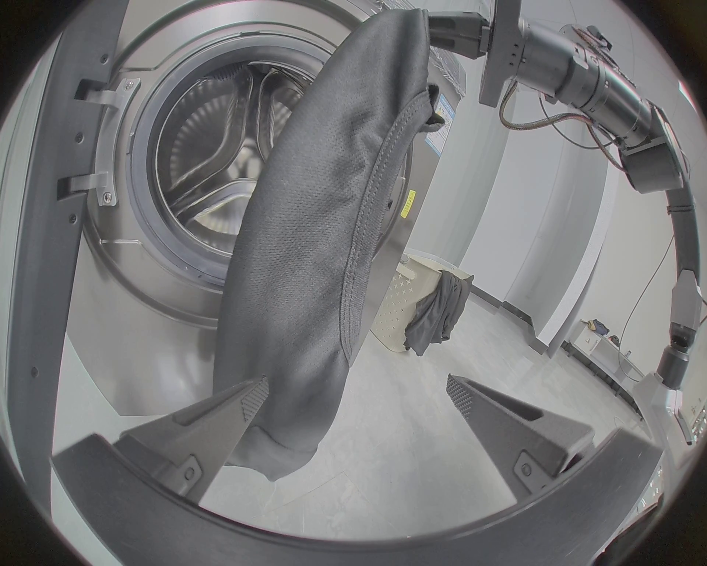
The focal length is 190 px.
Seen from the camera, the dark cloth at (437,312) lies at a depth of 562 mm.
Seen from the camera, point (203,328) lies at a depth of 218 mm.
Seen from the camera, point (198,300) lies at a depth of 205 mm.
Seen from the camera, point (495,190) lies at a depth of 1862 mm.
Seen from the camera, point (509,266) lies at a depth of 1865 mm.
